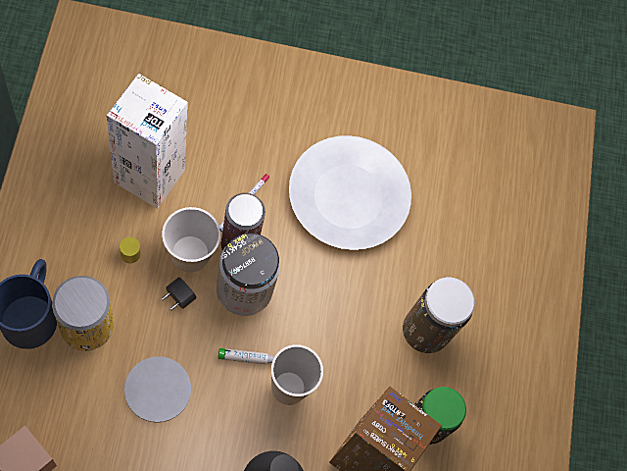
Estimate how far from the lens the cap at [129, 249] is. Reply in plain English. About 1.46 m.
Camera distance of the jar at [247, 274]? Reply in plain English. 1.37 m from the camera.
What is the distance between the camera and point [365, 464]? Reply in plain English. The camera is 1.31 m from point [365, 464].
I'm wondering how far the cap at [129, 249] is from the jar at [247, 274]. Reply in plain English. That's roughly 0.20 m.
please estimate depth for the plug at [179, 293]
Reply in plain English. I'd say 1.46 m.
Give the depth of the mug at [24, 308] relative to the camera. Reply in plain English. Maybe 1.44 m.
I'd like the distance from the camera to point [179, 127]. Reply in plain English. Its depth is about 1.39 m.
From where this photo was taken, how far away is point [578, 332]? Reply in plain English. Its depth is about 1.54 m.
